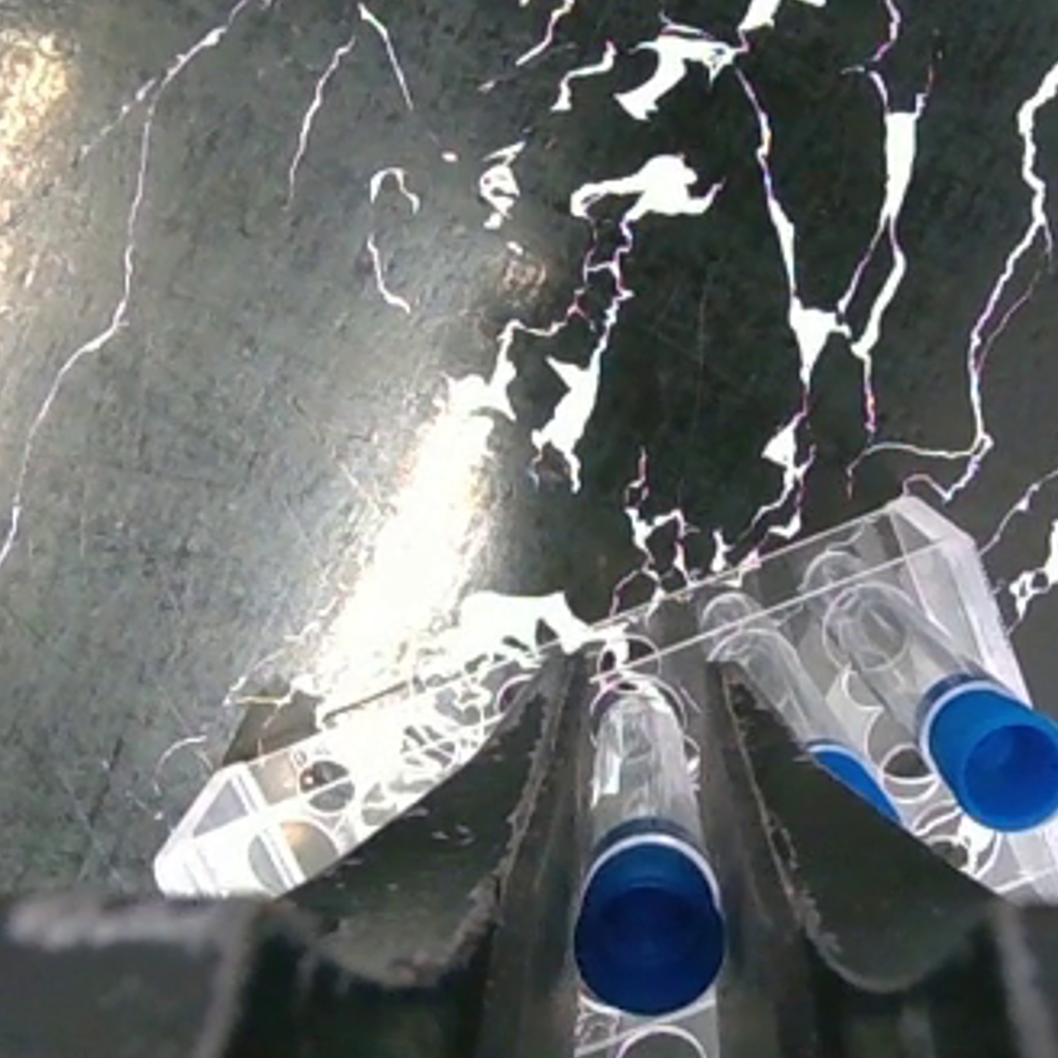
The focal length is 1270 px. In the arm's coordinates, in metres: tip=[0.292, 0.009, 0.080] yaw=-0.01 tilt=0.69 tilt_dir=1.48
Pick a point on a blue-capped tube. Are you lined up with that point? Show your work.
Blue-capped tube: at (653, 920)
Where the gripper would land if lowered vertically: (642, 684)
Error right in the picture ≈ -0.002 m
Error up in the picture ≈ -0.005 m
Picture right, in the arm's axes = (cos(yaw), sin(yaw)) = (cos(-0.01), sin(-0.01)) = (1.000, -0.010)
Picture up, in the arm's axes = (-sin(yaw), cos(yaw)) = (0.010, 1.000)
Move = error right * picture right + error up * picture up = -0.002 * (1.000, -0.010) + (-0.005) * (0.010, 1.000) = (-0.002, -0.005) m
Target = tip + move = (0.292, 0.009) + (-0.002, -0.005) = (0.290, 0.004) m
Distance to move = sqrt((-0.002)^2 + (-0.005)^2) = 0.005 m
Lined up (within 0.02 m)? 0.005 < 0.02, so yes
